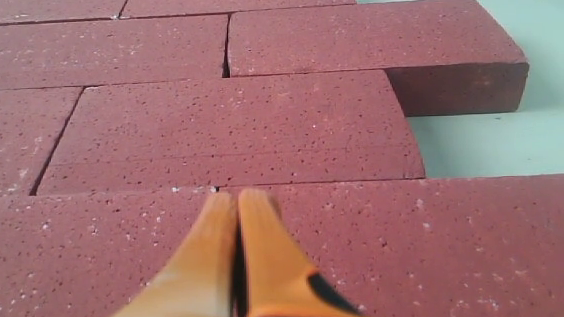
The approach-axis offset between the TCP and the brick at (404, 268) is 96 mm.
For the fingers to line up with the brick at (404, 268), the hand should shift 81 mm right.
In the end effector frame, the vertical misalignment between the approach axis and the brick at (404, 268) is 91 mm down.
